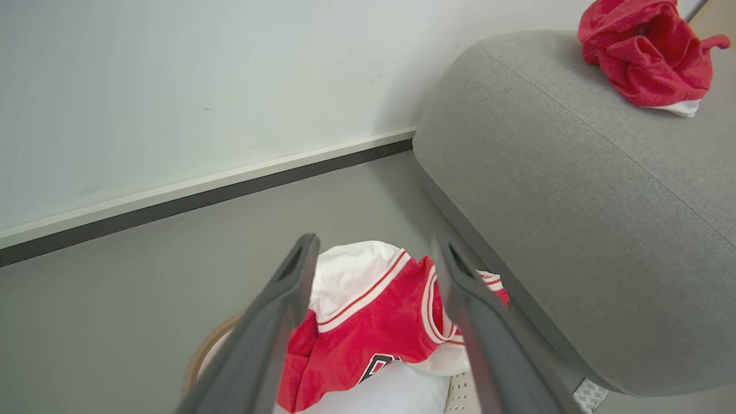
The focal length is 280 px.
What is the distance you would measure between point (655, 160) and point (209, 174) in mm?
647

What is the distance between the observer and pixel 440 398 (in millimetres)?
368

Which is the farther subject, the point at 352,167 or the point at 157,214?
the point at 352,167

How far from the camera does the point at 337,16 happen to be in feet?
1.36

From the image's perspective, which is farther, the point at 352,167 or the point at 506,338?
the point at 352,167

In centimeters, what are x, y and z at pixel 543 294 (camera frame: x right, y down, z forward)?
(26.5, 11.3, 41.8)

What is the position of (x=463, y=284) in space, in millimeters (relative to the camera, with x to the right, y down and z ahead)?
(27, 18, 79)

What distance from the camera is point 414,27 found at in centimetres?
49.6

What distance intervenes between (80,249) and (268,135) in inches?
14.74

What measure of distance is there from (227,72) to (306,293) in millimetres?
429

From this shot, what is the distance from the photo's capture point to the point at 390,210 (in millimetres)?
628

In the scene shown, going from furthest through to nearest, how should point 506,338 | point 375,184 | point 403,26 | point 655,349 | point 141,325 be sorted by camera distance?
point 375,184 → point 403,26 → point 141,325 → point 655,349 → point 506,338

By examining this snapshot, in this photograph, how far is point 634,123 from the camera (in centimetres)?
31.7

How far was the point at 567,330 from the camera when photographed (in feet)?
1.33

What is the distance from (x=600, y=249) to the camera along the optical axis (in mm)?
329

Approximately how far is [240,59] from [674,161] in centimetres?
55.5

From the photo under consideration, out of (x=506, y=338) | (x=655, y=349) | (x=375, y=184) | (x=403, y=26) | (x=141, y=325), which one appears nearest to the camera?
(x=506, y=338)

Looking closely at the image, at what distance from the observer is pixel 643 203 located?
293 millimetres

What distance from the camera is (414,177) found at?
27.59 inches

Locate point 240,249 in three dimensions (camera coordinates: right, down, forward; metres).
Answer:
(-0.235, 0.054, 0.511)

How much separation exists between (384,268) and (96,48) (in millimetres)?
431

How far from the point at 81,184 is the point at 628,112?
29.73 inches

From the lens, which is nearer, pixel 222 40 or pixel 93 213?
pixel 222 40
